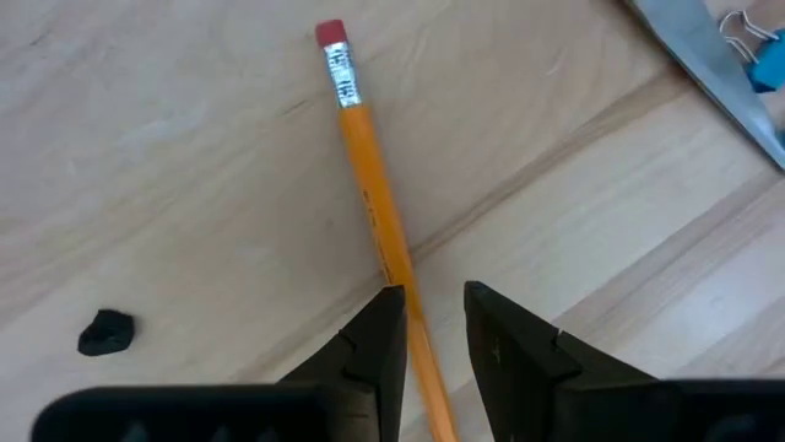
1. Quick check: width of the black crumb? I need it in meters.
0.013 metres
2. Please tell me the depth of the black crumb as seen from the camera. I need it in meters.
0.106 metres
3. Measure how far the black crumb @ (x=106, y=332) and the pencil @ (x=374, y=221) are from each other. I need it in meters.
0.079 metres
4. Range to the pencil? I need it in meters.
0.106 metres
